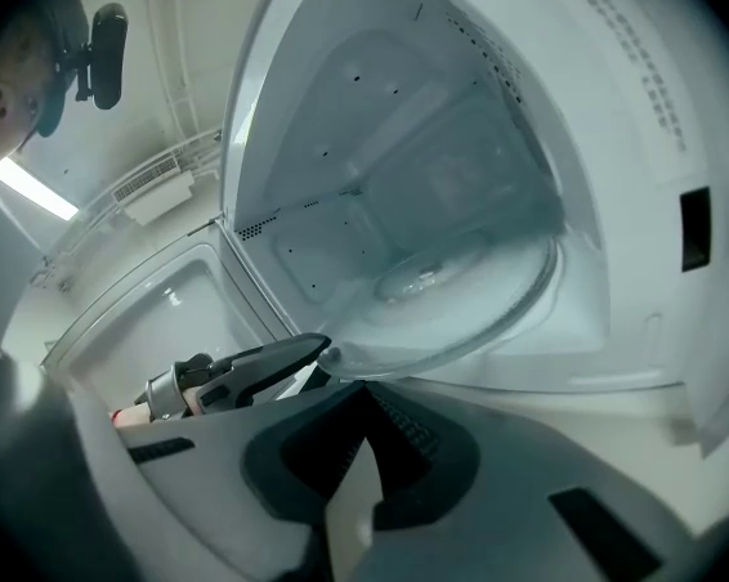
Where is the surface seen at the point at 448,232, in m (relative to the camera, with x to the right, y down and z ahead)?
(0.145, -0.101, 0.313)

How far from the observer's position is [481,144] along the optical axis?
206 mm

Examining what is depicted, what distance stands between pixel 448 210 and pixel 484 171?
0.276 feet

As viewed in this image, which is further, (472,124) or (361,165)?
(361,165)

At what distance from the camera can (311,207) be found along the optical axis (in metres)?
0.301

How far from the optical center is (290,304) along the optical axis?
256 mm

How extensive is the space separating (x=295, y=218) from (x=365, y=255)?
5.87 inches

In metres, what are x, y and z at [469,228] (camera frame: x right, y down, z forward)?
(0.167, -0.100, 0.280)

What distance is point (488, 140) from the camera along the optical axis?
0.641 feet

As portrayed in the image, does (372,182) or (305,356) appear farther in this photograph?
(372,182)

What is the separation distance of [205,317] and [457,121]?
0.426 meters

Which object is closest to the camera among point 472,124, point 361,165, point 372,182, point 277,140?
point 277,140

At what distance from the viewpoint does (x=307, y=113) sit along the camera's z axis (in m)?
0.122

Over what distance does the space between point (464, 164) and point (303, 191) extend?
0.240 meters

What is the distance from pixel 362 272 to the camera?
1.172 feet

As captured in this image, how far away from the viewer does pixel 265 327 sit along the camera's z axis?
235 millimetres

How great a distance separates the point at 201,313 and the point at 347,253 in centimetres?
24.8

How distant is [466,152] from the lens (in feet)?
0.738

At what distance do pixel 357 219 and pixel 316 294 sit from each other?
0.590 feet

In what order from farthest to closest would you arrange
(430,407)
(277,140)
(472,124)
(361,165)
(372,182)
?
(372,182), (361,165), (472,124), (277,140), (430,407)

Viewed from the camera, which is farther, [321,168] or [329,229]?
[329,229]

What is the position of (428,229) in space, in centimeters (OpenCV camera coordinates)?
(11.7, -11.2, 33.8)

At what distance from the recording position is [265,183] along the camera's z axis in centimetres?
17.4
